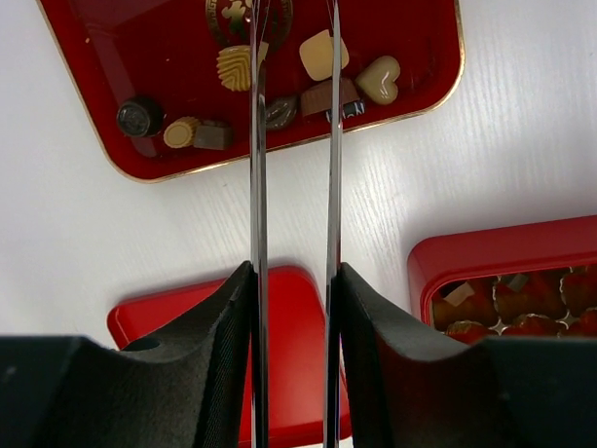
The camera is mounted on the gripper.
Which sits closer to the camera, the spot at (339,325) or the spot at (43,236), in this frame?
the spot at (339,325)
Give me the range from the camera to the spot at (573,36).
22.7 centimetres
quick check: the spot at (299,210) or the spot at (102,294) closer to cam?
the spot at (299,210)
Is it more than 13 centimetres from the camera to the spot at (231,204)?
yes
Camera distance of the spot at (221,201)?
28.7 centimetres
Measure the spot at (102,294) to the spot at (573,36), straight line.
39.1 centimetres
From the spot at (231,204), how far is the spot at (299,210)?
5.1 centimetres
